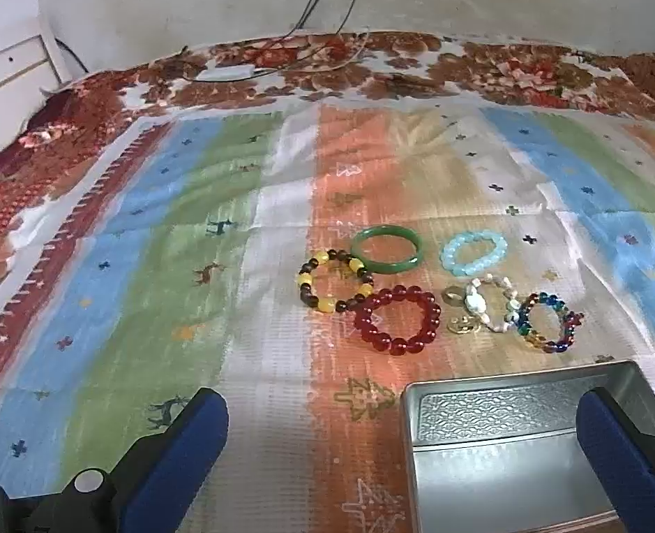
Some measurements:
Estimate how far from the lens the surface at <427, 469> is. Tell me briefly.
The surface at <427, 469> is at a depth of 23.9cm.

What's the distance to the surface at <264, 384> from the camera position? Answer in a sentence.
Along the camera's viewing axis, the surface at <264, 384> is 29.8cm out.

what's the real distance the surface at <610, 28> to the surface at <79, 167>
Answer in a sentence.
Measured point to point, the surface at <610, 28> and the surface at <79, 167> are 144.6cm apart.

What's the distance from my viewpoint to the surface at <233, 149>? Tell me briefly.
The scene depth at the surface at <233, 149> is 65.4cm.

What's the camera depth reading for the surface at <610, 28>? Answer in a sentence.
In camera coordinates, the surface at <610, 28> has a depth of 96.3cm.

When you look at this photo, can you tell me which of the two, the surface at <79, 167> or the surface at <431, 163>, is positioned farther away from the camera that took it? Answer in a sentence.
As for the surface at <79, 167> and the surface at <431, 163>, the farther away is the surface at <79, 167>.

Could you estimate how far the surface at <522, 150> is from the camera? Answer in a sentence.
Along the camera's viewing axis, the surface at <522, 150> is 60.9cm out.

